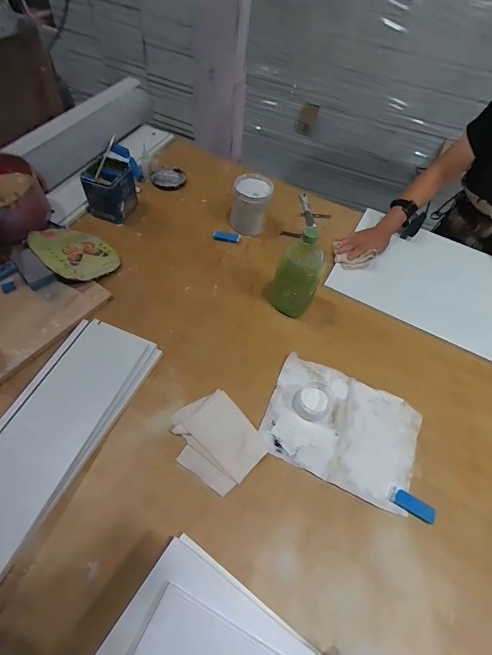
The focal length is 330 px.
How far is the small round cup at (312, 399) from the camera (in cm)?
62.7
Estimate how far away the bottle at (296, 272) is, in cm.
68.4
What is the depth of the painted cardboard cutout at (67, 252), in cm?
76.1
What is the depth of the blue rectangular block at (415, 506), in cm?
54.9
